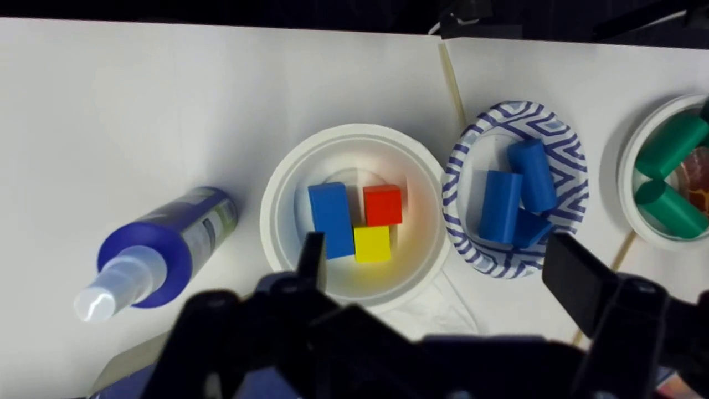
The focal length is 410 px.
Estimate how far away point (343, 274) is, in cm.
37.0
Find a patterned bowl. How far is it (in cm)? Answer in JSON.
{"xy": [518, 121], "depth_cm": 36.0}
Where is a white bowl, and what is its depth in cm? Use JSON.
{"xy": [360, 155], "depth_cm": 37.2}
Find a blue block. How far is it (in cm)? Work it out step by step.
Location: (328, 206)
Opposite edges: (325, 183), (337, 257)
Apparent size = sqrt((337 - 325)^2 + (257 - 183)^2) = 75 px
Real size: about 6.6 cm
Distance = focal length * real size / apparent size = 410 * 6.6 / 75 = 36.1 cm
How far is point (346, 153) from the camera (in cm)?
36.9
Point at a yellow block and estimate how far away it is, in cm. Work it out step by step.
Location: (373, 251)
Opposite edges: (371, 226), (373, 261)
Apparent size = sqrt((373 - 371)^2 + (261 - 226)^2) = 35 px
Real size: about 3.2 cm
Distance = focal length * real size / apparent size = 410 * 3.2 / 35 = 37.5 cm
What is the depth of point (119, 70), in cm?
35.1
